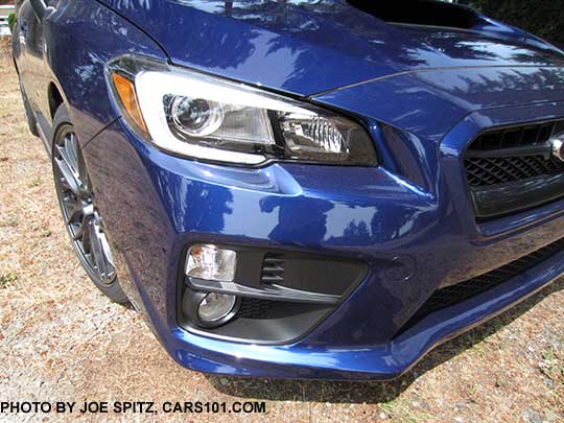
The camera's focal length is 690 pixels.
### Please tell me whether the turn signal lens at 128,100 or the black tire sidewall at 101,286 is farther from the camera.
The black tire sidewall

